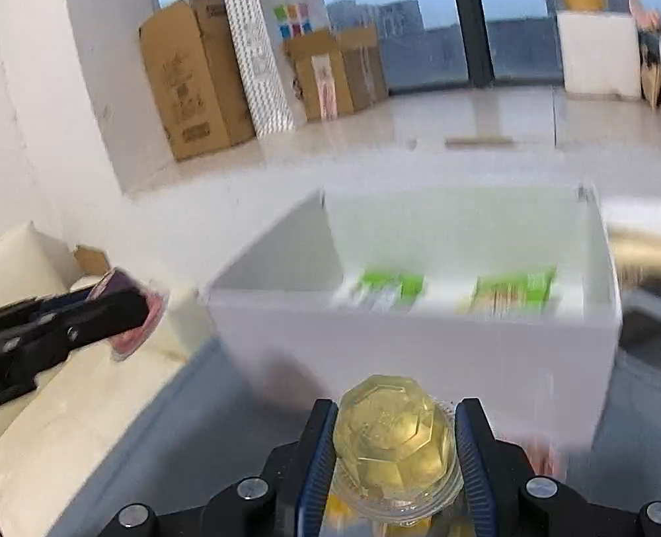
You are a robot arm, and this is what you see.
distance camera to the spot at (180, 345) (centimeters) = 90
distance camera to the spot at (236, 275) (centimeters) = 34
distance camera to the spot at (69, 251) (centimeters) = 123
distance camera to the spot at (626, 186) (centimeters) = 38
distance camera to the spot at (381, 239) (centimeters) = 44
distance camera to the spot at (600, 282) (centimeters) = 22
